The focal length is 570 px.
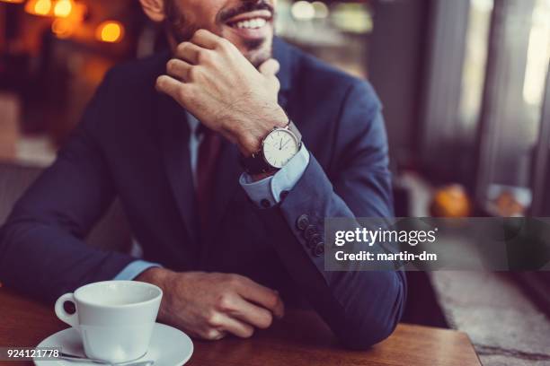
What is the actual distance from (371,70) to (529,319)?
518cm

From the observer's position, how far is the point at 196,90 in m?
0.93

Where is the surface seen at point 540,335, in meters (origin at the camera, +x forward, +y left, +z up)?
(1.09, -0.51, -0.29)

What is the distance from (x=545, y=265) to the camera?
135 cm

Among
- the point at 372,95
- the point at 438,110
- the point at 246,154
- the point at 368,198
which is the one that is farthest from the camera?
the point at 438,110

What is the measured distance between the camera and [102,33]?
7.09 meters

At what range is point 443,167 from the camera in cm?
480

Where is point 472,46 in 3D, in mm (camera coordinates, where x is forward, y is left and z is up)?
(4465, -1543, 1072)

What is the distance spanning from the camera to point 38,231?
1.09 m

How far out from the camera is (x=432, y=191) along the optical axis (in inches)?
147

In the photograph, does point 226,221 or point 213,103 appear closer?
point 213,103

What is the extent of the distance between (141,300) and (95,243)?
867 millimetres

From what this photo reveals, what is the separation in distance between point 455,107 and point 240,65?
4483 mm

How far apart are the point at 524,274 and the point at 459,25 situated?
4101mm

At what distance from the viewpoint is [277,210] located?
84cm

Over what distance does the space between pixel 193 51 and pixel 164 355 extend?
50 cm

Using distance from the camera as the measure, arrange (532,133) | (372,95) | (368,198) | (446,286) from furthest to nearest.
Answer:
(532,133) > (446,286) > (372,95) > (368,198)

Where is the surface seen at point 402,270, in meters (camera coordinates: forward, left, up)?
(0.97, -0.22, -0.15)

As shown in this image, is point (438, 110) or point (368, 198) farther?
point (438, 110)

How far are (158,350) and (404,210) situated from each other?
4.79ft

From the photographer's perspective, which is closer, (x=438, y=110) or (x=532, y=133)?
(x=532, y=133)

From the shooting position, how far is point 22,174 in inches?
57.7

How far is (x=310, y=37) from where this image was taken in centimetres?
616
